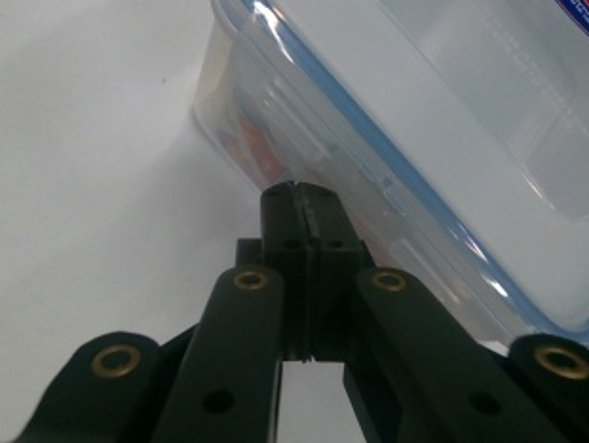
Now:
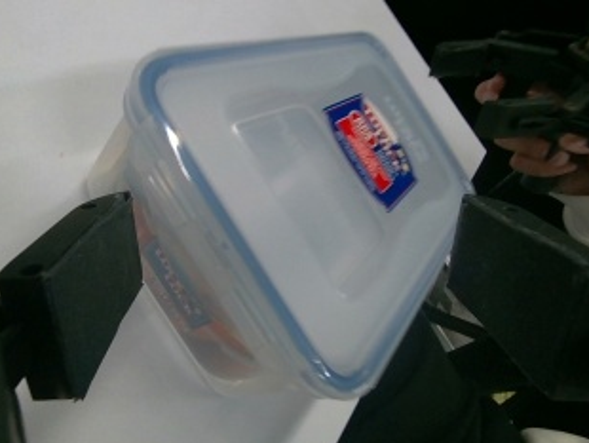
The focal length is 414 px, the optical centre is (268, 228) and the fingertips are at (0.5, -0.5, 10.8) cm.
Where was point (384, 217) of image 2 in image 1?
out of view
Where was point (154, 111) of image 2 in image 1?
[251, 2]
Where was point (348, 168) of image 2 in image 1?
[554, 4]
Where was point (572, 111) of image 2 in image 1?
out of view
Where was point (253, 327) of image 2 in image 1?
[438, 279]
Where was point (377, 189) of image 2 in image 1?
out of view
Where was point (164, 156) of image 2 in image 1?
[277, 67]
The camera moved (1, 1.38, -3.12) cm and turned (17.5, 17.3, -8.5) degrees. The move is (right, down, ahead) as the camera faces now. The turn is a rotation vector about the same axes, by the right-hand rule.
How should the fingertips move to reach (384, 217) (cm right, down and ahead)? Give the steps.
Match in image 1: out of view, so can't triangulate
Depth ≈ 16.9 cm
Right of the camera = (x - centre x) × depth / focal length = (384 - 268) × 16.9 / 414 = 4.7 cm
Down from the camera = (y - centre y) × depth / focal length = (217 - 228) × 16.9 / 414 = -0.4 cm
Offset = (right, down, depth) - fingertips = (4.7, -0.4, 16.9) - (0.5, -0.5, 10.8) = (4.2, 0.1, 6.1) cm
Would closing now pinch that exact spot? no
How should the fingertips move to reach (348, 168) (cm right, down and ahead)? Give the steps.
Match in image 1: (554, 4)
Lens distortion: small
Corrected for the turn = (554, 4) rotated by (-17.5, -17.3, 8.5) degrees = (396, 193)
Parallax in x = 396 - 348 = 48 px
Pixels from centre = 396 - 268 = 128 px
Depth = (focal length × move right - pixels from centre × move ahead) / parallax = (414 × 1 - 128 × (-3.12)) / 48 = (414 - (-399.36)) / 48 = 813.36 / 48 = 16.9 cm
Right of the camera = (x - centre x) × depth / focal length = (348 - 268) × 16.9 / 414 = 3.3 cm
Down from the camera = (y - centre y) × depth / focal length = (168 - 228) × 16.9 / 414 = -2.4 cm
Offset = (right, down, depth) - fingertips = (3.3, -2.4, 16.9) - (0.5, -0.5, 10.8) = (2.8, -1.9, 6.1) cm
Would closing now pinch that exact spot? no
